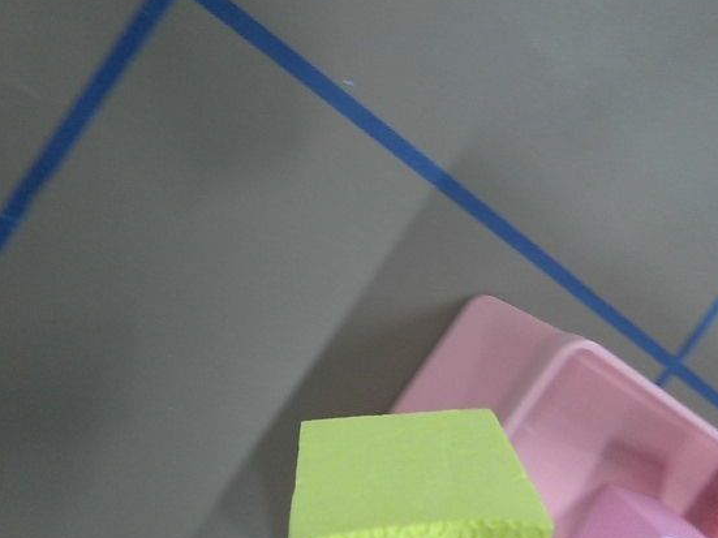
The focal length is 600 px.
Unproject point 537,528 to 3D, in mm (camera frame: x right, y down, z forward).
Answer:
(36, 52, 121)

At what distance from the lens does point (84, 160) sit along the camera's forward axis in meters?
0.288

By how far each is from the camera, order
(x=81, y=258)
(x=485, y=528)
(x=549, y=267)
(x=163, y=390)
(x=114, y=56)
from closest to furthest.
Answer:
(x=485, y=528) → (x=114, y=56) → (x=81, y=258) → (x=163, y=390) → (x=549, y=267)

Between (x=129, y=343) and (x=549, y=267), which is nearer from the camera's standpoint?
(x=129, y=343)

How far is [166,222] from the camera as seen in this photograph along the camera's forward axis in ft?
1.002

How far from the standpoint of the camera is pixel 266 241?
321 mm

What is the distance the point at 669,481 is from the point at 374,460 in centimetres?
39.9

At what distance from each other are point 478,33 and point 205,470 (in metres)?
0.287

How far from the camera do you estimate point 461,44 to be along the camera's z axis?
1.048 ft

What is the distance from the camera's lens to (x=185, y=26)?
283 millimetres

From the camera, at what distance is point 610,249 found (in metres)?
0.383

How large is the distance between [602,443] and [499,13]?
296 millimetres

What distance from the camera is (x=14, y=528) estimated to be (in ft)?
1.085

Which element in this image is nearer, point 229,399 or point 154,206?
point 154,206

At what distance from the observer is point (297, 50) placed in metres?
0.299

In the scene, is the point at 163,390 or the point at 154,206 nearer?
the point at 154,206

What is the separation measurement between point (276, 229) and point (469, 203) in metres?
0.112

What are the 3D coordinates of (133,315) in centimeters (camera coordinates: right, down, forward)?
(-11.6, 2.4, 31.4)

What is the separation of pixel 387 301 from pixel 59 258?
0.172 meters

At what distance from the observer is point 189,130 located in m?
0.296

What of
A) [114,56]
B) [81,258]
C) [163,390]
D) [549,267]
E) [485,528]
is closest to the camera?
[485,528]

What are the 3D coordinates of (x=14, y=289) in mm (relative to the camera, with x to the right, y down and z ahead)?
(-166, 10, 297)

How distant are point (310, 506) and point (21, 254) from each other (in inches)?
8.95
